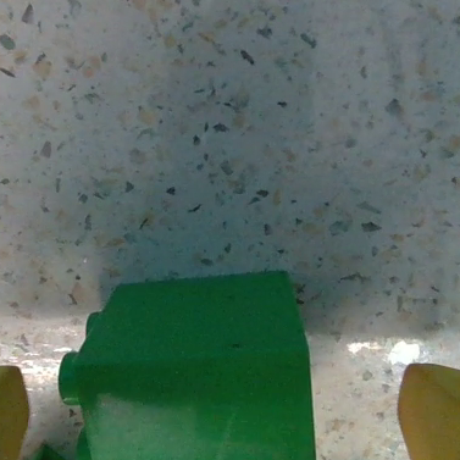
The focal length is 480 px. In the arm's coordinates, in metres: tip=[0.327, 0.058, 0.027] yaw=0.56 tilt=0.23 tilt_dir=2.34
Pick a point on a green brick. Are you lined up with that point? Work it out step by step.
Green brick: at (198, 384)
Going straight down, the gripper lands at: (212, 389)
Gap right in the image ≈ -0.001 m
Gap up in the image ≈ 0.009 m
Image right, in the arm's axes = (cos(yaw), sin(yaw)) = (cos(0.56), sin(0.56)) = (0.847, 0.531)
Image up, in the arm's axes = (-sin(yaw), cos(yaw)) = (-0.531, 0.847)
Move = gap right × image right + gap up × image up = -0.001 × (0.847, 0.531) + 0.009 × (-0.531, 0.847) = (-0.006, 0.007) m
Target = tip + move = (0.327, 0.058) + (-0.006, 0.007) = (0.321, 0.065) m
Distance to move = √((-0.006)² + 0.007²) = 0.009 m
Lined up (within 0.02 m)? 0.009 < 0.02, so yes
